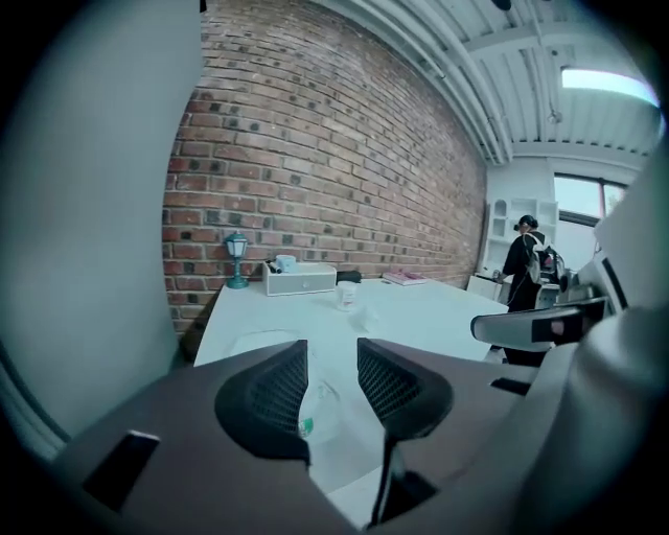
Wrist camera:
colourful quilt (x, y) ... no colourful quilt in this image
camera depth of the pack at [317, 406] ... 6.3 inches
